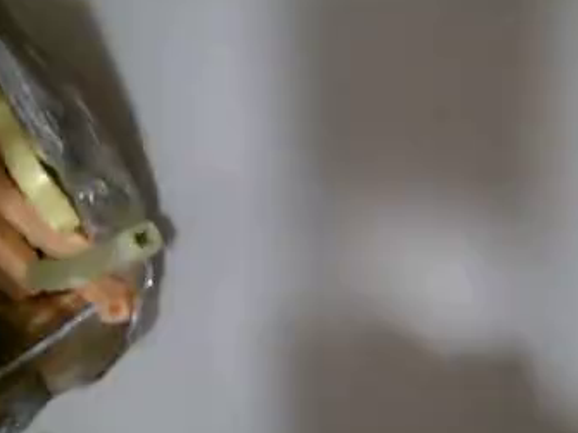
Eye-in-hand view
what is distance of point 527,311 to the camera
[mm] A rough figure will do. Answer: 147
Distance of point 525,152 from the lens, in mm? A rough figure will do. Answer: 138
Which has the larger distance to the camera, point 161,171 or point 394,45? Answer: point 161,171
